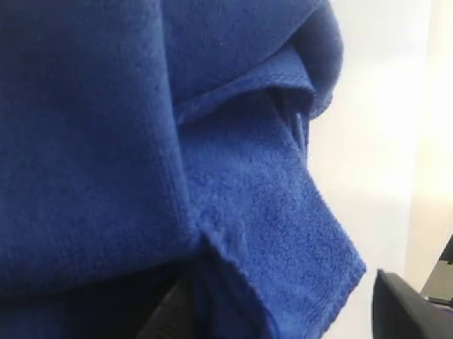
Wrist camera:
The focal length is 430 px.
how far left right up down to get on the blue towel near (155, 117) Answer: Left 2.8 cm and up 5.4 cm.
